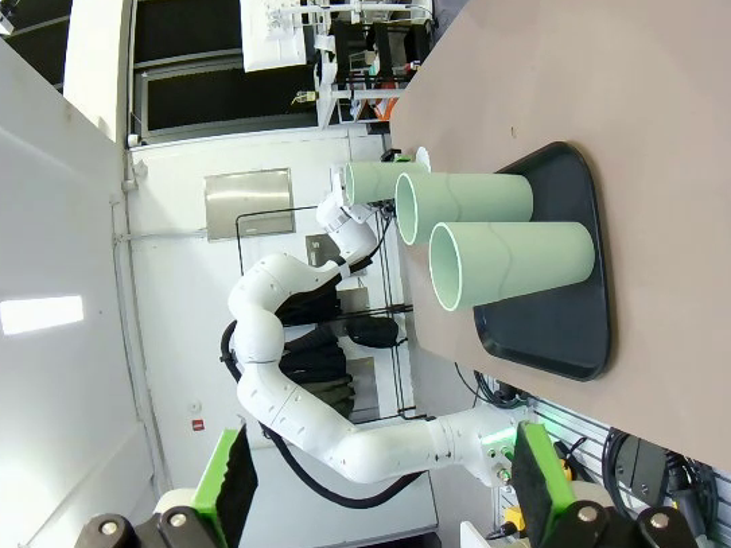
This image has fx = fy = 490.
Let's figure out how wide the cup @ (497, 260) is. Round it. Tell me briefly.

Probably around 0.07 metres.

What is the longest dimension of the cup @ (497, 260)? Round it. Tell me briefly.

It measures roughly 0.17 metres.

